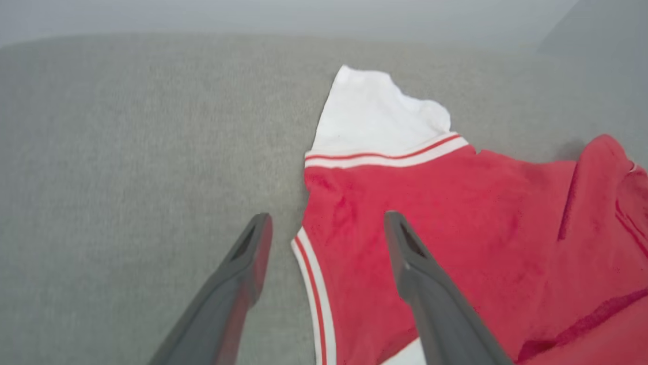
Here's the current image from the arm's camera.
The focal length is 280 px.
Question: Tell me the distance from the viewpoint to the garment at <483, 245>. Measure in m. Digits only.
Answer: 0.234

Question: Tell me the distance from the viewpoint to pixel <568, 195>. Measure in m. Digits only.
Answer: 0.260

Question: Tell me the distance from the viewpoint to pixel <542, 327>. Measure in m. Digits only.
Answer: 0.213

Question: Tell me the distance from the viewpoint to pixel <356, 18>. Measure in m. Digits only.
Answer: 0.507

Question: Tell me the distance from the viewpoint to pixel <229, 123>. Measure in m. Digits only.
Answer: 0.265

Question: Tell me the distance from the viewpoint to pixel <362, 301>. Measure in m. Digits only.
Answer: 0.207

